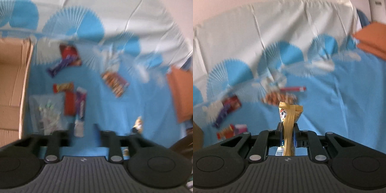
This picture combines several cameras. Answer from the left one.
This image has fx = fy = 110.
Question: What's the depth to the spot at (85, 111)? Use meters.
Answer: Somewhere near 0.390 meters.

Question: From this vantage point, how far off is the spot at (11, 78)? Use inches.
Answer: Depth: 10.0 inches.

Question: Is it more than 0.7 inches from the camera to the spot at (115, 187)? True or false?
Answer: True.

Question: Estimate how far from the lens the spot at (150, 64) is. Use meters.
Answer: It's roughly 0.716 meters from the lens.

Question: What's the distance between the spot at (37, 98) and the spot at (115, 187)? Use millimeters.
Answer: ~336 millimeters

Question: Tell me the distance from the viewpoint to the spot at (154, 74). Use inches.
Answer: It's 31.7 inches away.

